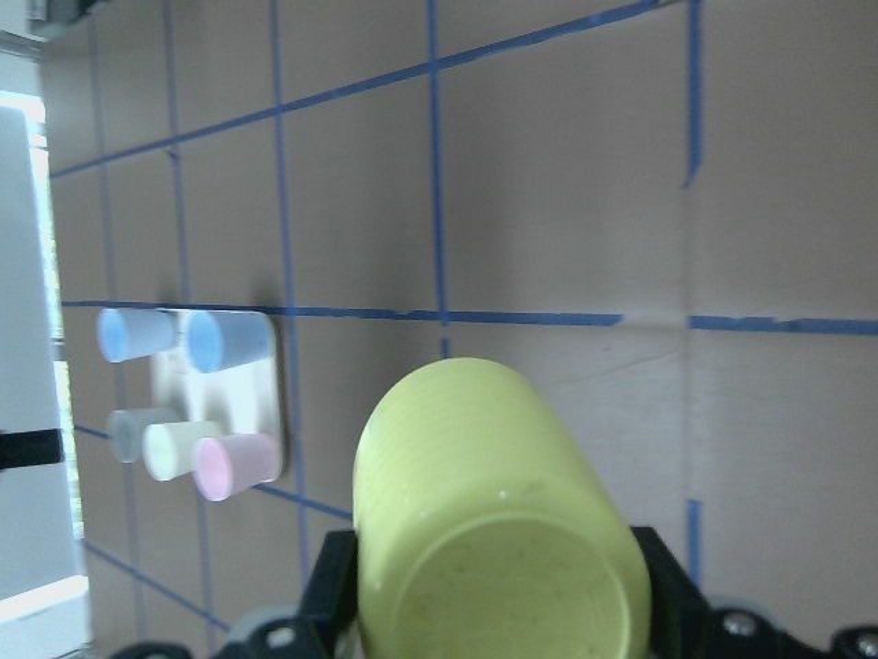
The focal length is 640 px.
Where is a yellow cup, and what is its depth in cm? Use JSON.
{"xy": [501, 555], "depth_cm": 11.6}
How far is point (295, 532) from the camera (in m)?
0.81
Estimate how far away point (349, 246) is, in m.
0.73
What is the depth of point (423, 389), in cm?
18.1
